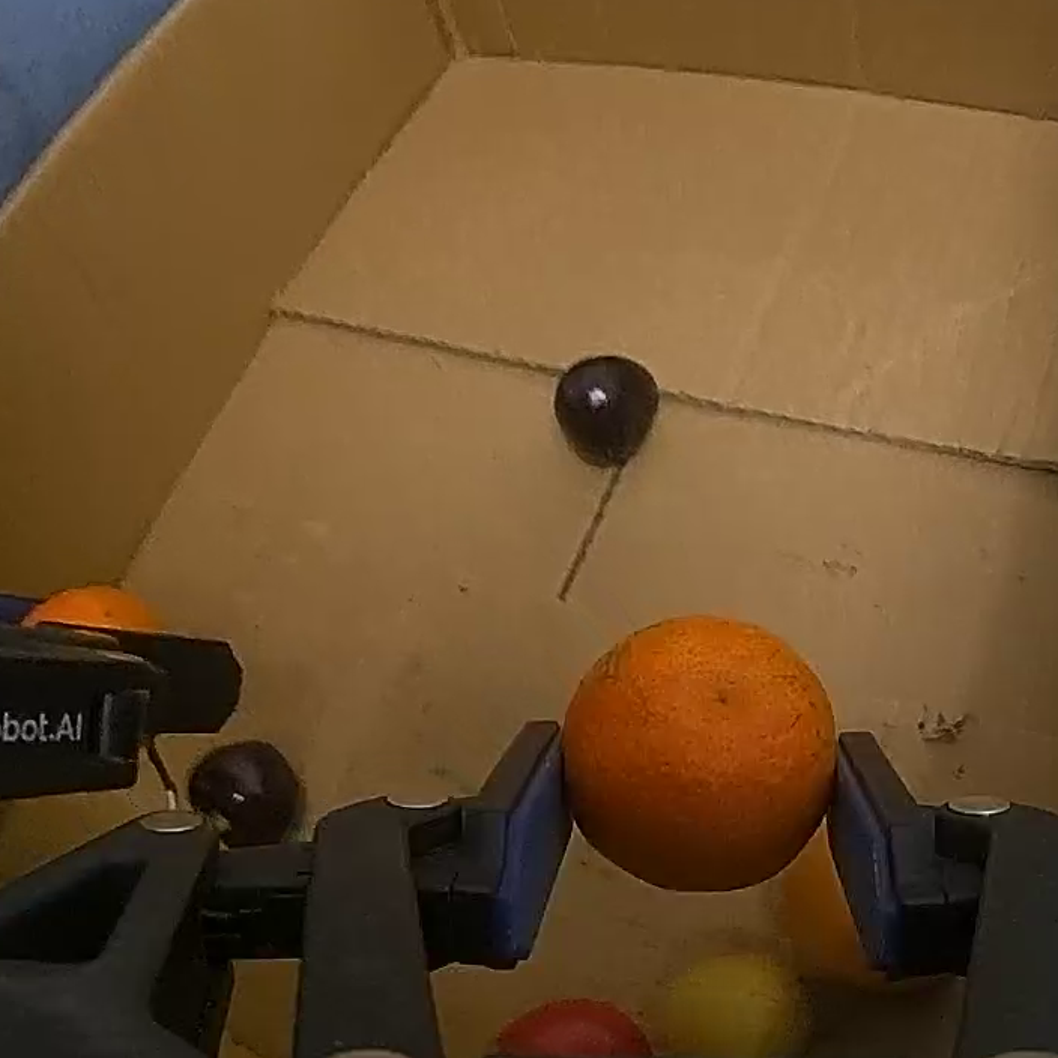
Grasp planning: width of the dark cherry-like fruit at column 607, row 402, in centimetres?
2.5 cm
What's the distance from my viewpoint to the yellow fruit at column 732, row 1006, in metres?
0.190 m
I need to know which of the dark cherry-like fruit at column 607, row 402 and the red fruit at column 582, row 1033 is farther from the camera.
the dark cherry-like fruit
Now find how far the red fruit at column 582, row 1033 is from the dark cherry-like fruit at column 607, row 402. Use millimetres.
151 mm
